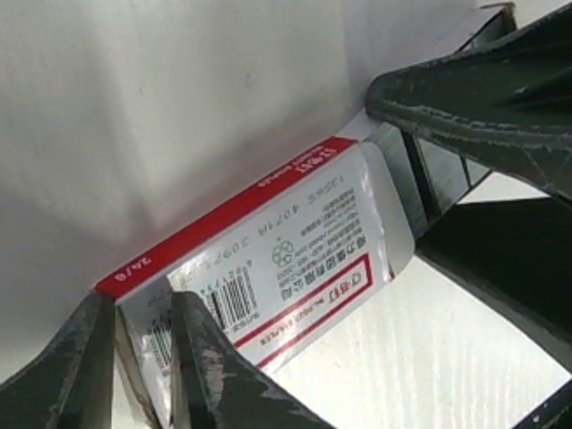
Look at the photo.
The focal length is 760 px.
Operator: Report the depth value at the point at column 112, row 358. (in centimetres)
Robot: approx. 14.0 centimetres
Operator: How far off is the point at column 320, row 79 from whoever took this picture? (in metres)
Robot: approx. 0.175 metres
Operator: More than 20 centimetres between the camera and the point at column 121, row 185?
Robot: no
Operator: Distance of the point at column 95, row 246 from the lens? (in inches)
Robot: approx. 5.7 inches
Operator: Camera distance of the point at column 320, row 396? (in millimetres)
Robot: approx. 202 millimetres
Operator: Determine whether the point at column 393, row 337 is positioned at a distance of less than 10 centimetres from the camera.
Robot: no
